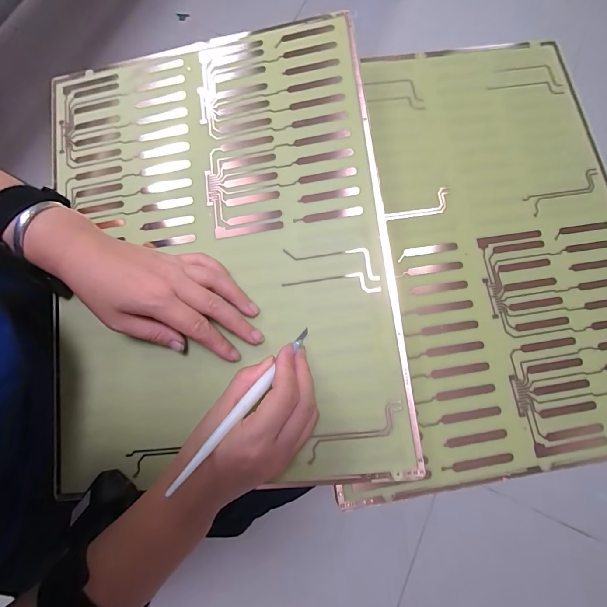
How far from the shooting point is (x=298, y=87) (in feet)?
1.05

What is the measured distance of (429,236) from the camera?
31.8 cm

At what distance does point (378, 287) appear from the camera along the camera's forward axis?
0.29 metres

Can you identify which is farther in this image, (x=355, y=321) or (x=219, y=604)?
(x=219, y=604)

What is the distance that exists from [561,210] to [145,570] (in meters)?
0.47

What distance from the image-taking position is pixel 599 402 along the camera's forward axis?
11.50 inches

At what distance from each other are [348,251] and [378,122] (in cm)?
15.9

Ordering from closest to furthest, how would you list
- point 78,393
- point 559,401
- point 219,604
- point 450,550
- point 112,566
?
point 112,566, point 559,401, point 78,393, point 219,604, point 450,550

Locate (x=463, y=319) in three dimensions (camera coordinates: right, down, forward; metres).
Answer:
(0.148, 0.014, 0.304)

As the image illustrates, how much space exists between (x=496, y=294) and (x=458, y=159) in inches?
5.68

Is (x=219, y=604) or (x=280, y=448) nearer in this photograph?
(x=280, y=448)

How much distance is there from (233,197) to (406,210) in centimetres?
17.1

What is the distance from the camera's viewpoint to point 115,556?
0.23 metres

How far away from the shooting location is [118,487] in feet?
0.95

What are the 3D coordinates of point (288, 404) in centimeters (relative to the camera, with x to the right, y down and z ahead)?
(-1.0, 7.0, 23.8)

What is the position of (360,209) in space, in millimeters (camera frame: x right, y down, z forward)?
(52, -86, 297)

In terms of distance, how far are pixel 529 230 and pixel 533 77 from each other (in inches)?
7.27

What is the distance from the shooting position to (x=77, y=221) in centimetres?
27.4

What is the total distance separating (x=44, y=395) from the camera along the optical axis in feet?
1.16

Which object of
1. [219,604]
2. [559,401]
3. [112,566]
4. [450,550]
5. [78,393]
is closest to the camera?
[112,566]

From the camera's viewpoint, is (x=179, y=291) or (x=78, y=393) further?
(x=78, y=393)

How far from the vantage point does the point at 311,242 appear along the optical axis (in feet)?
0.99

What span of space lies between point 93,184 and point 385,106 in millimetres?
317
